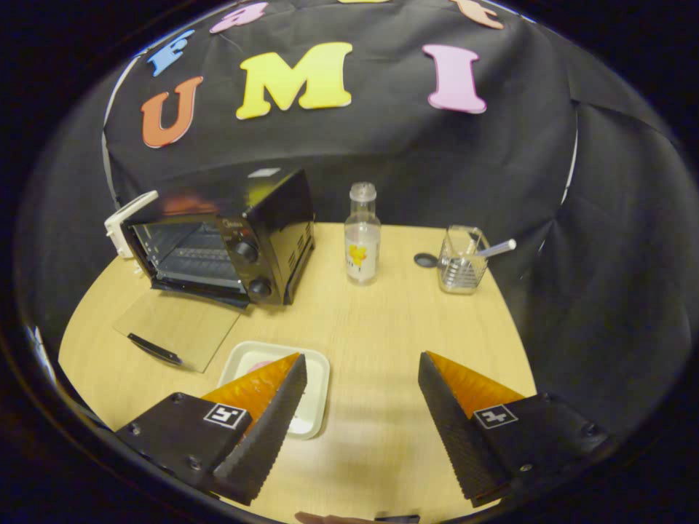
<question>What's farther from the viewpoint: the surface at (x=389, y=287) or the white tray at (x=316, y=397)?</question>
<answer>surface at (x=389, y=287)</answer>
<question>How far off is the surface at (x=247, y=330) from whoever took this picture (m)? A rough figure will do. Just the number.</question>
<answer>0.35</answer>
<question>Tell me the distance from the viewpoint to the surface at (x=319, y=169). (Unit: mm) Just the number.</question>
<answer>627</answer>
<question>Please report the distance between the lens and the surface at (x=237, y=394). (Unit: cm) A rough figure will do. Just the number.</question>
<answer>9</answer>
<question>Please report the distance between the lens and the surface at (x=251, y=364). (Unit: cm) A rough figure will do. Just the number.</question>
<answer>29</answer>
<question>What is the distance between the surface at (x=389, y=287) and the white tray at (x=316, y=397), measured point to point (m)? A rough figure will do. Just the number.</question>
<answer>0.27</answer>
